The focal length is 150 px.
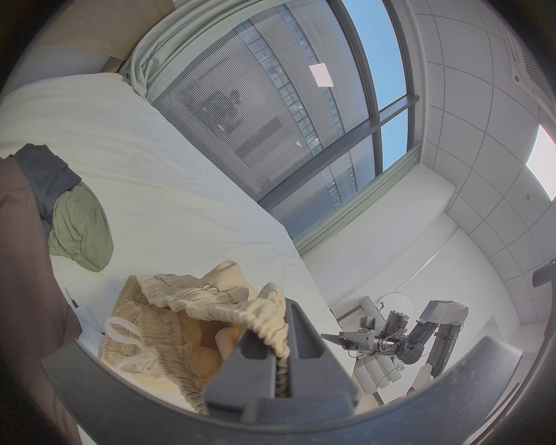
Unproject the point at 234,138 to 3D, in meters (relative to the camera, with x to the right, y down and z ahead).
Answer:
(-0.342, -0.665, 1.052)

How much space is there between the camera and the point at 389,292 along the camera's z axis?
181.6 cm

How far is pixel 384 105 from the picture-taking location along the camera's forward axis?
1.259 meters

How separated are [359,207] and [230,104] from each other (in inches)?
76.40

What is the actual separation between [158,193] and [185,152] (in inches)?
17.12

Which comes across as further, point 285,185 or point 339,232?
point 339,232

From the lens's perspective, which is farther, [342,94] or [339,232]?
[339,232]

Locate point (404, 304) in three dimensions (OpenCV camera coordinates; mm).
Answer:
(1975, 1262, 1750)

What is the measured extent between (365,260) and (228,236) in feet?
6.785

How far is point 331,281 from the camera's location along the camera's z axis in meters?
2.026

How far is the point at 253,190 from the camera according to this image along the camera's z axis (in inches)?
57.79

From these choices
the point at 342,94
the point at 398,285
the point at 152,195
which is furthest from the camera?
the point at 398,285

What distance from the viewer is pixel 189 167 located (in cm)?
59.1

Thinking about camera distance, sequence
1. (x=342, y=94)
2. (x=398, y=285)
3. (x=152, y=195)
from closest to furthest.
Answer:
(x=152, y=195), (x=342, y=94), (x=398, y=285)

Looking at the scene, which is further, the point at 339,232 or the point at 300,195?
the point at 339,232

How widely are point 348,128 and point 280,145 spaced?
2.639 ft

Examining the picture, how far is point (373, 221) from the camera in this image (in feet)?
6.616

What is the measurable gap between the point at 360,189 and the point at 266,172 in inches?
54.46

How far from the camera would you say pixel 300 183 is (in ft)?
4.743

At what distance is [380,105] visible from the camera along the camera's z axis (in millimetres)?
1249

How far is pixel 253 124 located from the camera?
3.390ft

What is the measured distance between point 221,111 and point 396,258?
2.625m

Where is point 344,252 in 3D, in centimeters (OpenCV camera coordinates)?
(97.1, 42.3, 206.6)
